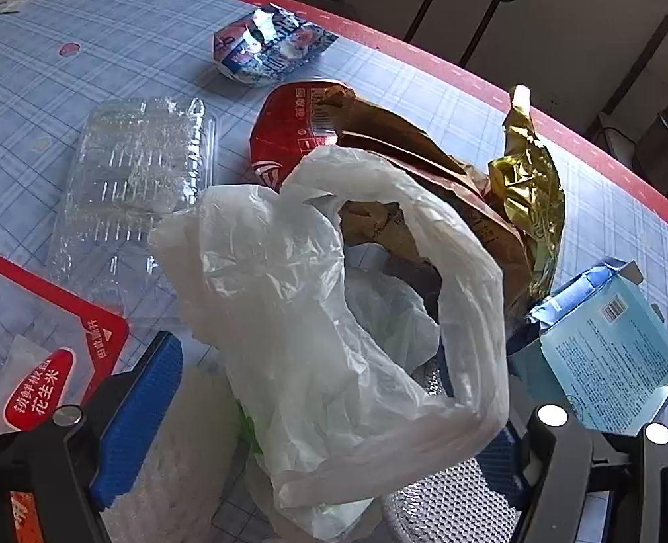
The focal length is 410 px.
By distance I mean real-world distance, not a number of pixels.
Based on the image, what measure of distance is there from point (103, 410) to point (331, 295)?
70mm

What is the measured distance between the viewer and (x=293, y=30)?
0.345 meters

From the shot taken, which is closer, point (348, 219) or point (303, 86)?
point (348, 219)

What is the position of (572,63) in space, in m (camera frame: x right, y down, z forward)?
(0.764, -0.619, 0.992)

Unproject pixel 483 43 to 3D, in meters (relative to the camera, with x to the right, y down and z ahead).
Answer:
(0.476, -0.683, 1.051)

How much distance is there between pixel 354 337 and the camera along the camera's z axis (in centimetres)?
10.7

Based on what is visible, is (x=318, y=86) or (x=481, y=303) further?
(x=318, y=86)

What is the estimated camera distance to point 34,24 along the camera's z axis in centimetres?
32.6

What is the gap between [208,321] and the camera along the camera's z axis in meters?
0.141

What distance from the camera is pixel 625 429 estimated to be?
20.9 cm

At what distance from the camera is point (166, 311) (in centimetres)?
22.3

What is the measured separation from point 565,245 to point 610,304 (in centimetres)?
7.0

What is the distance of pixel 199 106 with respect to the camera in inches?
10.84

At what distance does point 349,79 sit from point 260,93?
3.54 inches

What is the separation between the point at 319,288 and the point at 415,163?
8.1 centimetres

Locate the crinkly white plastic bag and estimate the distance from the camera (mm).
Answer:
(329, 315), 114 mm

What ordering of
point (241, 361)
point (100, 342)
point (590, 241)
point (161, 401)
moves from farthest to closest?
point (590, 241)
point (100, 342)
point (241, 361)
point (161, 401)

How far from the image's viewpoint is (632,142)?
1.018 meters
